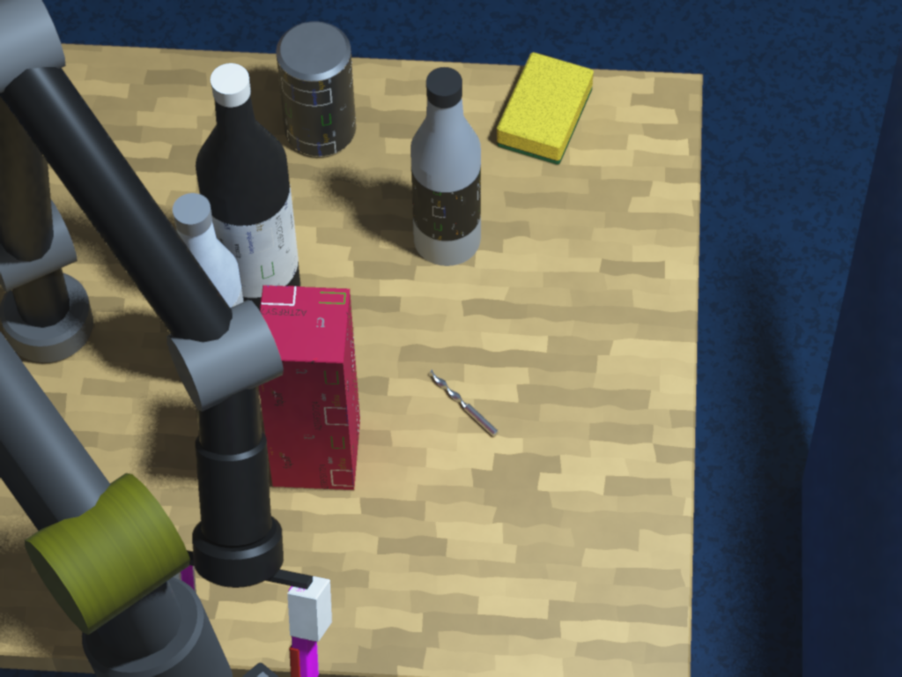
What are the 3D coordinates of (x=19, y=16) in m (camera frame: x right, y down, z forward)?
(-0.291, -0.217, 1.731)

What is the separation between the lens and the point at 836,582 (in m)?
2.646

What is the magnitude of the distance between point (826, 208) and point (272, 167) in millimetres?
1340

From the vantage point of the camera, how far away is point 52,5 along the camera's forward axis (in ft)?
11.371

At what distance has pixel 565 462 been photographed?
7.150ft

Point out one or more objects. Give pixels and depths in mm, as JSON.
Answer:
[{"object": "bottle", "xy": [247, 189], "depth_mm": 2091}, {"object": "can", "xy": [316, 88], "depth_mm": 2256}]

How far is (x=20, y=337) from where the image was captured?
87.01 inches

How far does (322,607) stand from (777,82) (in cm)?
165.1

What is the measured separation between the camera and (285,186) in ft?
6.971

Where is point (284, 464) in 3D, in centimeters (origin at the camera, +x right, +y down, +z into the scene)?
(-13.8, 10.5, 213.5)

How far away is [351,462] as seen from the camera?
212.5 centimetres

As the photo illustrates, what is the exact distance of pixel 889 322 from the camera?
2327 mm

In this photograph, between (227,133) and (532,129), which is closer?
(227,133)

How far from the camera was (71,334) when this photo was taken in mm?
2213

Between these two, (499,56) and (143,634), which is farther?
(499,56)

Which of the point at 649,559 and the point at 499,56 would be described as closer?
the point at 649,559

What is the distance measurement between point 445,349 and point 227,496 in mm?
417

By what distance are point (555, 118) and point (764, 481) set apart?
0.877 meters
